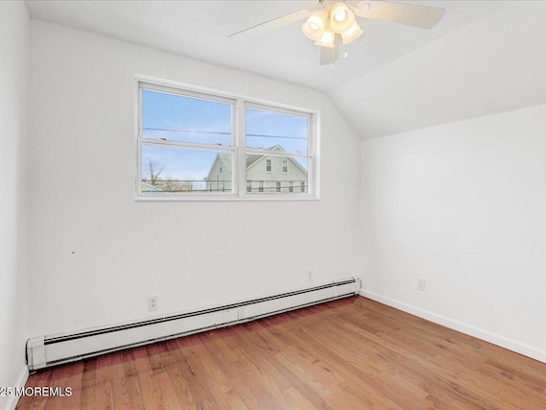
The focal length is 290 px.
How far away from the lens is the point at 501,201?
2506mm

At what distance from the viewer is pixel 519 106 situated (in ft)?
7.75

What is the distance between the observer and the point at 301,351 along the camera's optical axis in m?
2.43

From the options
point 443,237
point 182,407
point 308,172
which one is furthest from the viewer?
point 308,172

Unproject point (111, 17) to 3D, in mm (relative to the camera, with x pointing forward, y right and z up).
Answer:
(2149, -1161, 1353)

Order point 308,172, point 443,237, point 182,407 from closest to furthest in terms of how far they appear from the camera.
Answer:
point 182,407 < point 443,237 < point 308,172

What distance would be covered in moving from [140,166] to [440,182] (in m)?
2.96

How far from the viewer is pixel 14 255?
189cm

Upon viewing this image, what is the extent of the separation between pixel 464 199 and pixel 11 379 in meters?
3.74

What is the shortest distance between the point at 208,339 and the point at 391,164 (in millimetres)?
2771

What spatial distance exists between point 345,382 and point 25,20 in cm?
332

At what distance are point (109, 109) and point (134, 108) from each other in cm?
20

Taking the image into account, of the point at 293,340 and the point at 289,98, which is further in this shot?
the point at 289,98

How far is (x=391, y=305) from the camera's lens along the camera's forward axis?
3.44 m

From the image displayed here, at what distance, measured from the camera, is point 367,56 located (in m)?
2.58

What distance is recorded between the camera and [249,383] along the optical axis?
202 cm

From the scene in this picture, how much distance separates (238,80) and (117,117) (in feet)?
3.93

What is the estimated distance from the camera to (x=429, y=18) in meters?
1.41

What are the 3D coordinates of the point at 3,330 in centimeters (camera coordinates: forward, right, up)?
(167, -149, -70)

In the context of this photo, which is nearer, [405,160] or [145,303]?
[145,303]

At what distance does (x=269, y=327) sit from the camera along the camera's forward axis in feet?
9.47

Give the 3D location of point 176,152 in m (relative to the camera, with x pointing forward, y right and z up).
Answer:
(2.80, -0.92, 0.50)
